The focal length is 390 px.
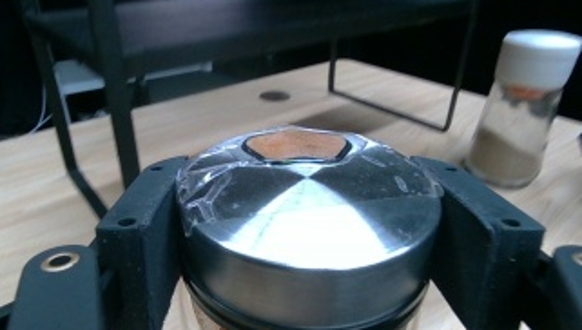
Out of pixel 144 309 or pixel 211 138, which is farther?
pixel 211 138

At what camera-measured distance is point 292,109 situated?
553 millimetres

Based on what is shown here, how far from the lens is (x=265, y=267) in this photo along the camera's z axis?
64mm

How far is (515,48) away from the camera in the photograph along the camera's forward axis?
0.330 metres

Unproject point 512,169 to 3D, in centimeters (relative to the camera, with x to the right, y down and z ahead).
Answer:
(19.6, 0.4, 36.6)

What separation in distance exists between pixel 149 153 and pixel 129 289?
1.228ft

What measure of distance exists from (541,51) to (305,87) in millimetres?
365

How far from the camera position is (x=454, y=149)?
0.447 m

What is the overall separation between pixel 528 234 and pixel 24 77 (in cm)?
182.5

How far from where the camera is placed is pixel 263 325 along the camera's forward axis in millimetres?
68

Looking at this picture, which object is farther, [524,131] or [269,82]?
[269,82]

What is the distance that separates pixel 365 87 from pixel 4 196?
50.8cm

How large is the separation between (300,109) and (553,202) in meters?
0.310

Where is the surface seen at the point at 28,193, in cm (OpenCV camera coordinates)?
(-25.6, 2.7, 36.2)

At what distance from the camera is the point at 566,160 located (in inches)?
17.12

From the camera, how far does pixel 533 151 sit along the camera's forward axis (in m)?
0.362

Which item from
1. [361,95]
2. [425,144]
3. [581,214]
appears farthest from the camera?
[361,95]

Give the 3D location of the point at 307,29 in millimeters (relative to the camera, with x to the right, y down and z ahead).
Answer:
(10, -92, 268)

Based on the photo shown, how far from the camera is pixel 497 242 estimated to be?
0.070 meters

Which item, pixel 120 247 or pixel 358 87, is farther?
pixel 358 87

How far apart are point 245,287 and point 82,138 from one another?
0.460 meters

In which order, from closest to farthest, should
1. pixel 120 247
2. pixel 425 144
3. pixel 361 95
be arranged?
pixel 120 247
pixel 425 144
pixel 361 95

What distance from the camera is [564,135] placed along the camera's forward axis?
1.617 feet
